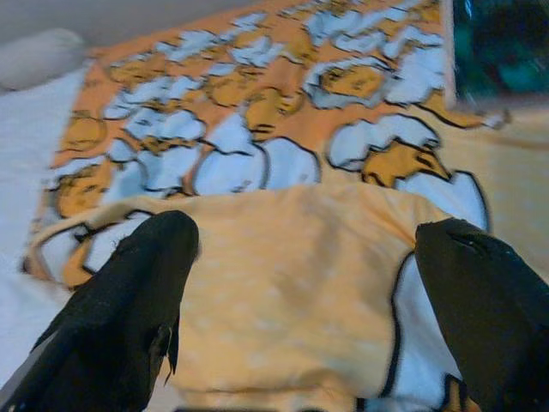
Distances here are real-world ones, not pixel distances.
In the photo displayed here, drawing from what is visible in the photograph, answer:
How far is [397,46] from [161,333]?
2.313 ft

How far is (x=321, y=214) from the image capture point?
0.344 metres

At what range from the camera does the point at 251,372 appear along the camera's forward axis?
0.221 m

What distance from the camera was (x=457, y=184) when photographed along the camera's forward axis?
1.204ft

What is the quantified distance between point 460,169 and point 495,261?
1.142 feet

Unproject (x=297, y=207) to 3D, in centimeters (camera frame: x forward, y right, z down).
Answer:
(35.6, 1.8, -0.1)

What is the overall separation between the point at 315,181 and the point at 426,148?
139 mm

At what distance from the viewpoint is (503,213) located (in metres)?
0.332

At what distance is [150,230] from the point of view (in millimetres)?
86

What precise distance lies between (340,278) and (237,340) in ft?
0.307

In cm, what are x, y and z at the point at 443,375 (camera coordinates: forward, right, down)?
(21.2, 9.9, 10.1)

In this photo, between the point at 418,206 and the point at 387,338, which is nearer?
the point at 387,338

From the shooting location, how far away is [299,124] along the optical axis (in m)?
0.513

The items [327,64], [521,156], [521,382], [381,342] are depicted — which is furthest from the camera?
[327,64]

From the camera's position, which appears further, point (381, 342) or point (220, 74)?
point (220, 74)

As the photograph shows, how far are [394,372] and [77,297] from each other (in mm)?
199

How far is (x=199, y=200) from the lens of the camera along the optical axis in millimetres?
391

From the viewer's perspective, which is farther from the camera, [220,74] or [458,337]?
[220,74]

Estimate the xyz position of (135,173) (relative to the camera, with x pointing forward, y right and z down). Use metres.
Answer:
(0.477, -0.196, -0.047)

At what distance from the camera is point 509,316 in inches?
2.51

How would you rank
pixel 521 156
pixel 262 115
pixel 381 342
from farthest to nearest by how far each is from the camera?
pixel 262 115 > pixel 521 156 > pixel 381 342

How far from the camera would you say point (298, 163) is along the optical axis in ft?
1.449

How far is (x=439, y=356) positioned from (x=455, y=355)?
167 mm
